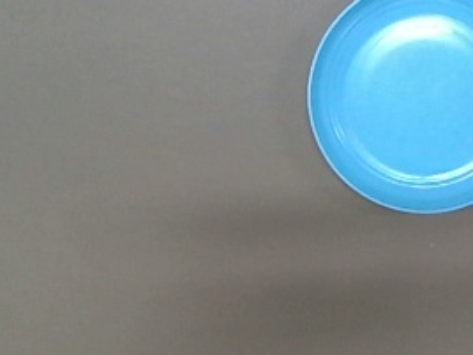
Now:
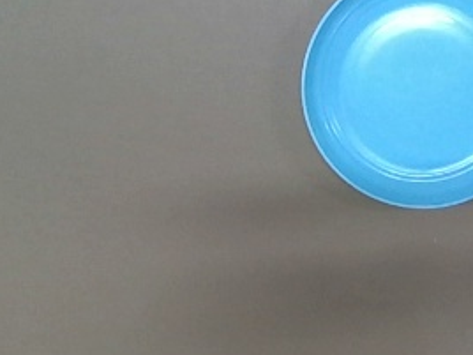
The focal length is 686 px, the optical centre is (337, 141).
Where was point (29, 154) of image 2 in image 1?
[34, 150]
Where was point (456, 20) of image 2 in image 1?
[459, 32]
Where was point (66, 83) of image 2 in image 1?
[74, 81]
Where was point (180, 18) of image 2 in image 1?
[191, 21]
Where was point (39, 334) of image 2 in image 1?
[37, 330]
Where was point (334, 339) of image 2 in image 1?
[330, 341]
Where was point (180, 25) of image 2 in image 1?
[190, 28]
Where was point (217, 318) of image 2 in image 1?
[216, 318]
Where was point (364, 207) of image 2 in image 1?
[364, 211]
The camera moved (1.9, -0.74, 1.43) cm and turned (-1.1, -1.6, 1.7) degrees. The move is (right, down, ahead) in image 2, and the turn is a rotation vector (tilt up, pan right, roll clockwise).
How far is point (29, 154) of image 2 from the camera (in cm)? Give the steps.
In image 1: (34, 150)
Lens distortion: small
With the camera's turn undone = (34, 150) rotated by (1.1, 1.6, -1.7) degrees = (57, 145)
Shift in x = 57 - 29 = 28 px
Pixels from centre = 57 - 337 = -280 px
Depth = (focal length * move right - pixels from centre * move ahead) / shift = (686 * 1.9 - (-280) * 1.43) / 28 = (1303.4 - (-400.4)) / 28 = 1703.8 / 28 = 60.9 cm
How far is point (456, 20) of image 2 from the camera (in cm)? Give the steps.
In image 1: (459, 32)
Lens distortion: small
With the camera's turn undone = (459, 32) rotated by (1.1, 1.6, -1.7) degrees = (476, 14)
Shift in x = 476 - 456 = 20 px
Pixels from centre = 476 - 337 = 139 px
Depth = (focal length * move right - pixels from centre * move ahead) / shift = (686 * 1.9 - 139 * 1.43) / 20 = (1303.4 - 198.77) / 20 = 1104.63 / 20 = 55.2 cm
